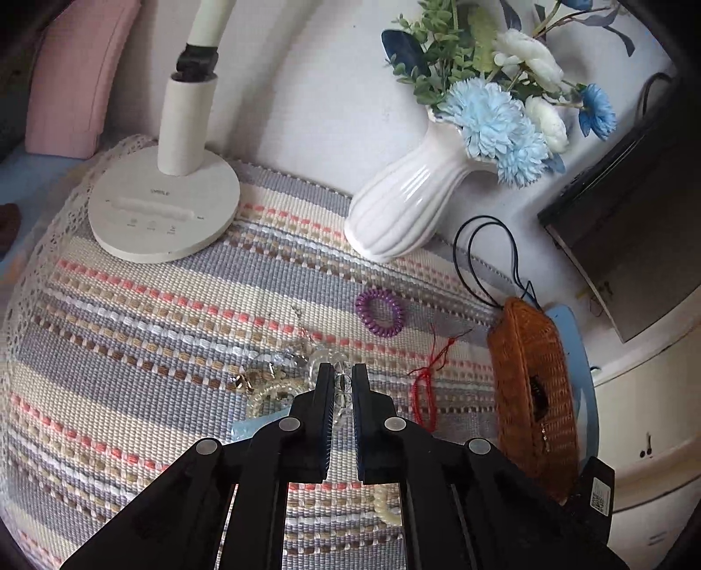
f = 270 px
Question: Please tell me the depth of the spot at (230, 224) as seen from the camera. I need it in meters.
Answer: 0.228 m

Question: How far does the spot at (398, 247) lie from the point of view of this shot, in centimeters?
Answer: 26.4 cm

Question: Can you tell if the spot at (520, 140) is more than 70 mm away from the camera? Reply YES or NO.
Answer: YES

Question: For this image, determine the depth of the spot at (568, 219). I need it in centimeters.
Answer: 21.9 cm

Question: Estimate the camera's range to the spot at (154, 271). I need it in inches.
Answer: 7.1 in

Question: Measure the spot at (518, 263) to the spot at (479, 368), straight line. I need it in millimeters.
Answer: 270 mm

